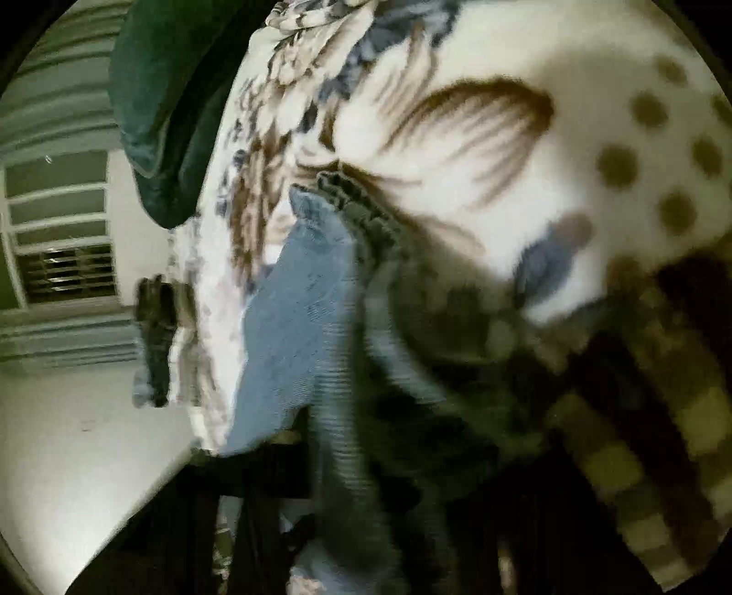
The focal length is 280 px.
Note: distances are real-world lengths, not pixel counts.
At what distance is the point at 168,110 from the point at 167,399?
67.3cm

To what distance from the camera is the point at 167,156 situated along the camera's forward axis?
339mm

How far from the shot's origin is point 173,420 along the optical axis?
1.89 metres

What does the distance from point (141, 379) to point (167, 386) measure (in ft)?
0.27

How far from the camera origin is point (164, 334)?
1.663ft

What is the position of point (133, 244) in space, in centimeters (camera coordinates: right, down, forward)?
(-157.4, -45.6, 141.0)

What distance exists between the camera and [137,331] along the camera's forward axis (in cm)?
48.1

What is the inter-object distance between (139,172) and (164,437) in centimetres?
230.6

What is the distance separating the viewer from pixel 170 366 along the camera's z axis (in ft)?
1.78

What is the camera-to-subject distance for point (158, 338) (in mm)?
497

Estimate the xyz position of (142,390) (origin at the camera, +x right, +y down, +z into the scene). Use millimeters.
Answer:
(-547, 198, 515)

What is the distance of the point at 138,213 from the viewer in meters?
1.29

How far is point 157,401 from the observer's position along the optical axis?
56.5 centimetres

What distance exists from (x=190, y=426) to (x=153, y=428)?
1.169 feet

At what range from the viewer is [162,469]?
1535mm

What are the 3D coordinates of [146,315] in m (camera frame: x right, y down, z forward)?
(-0.477, 0.010, 0.485)
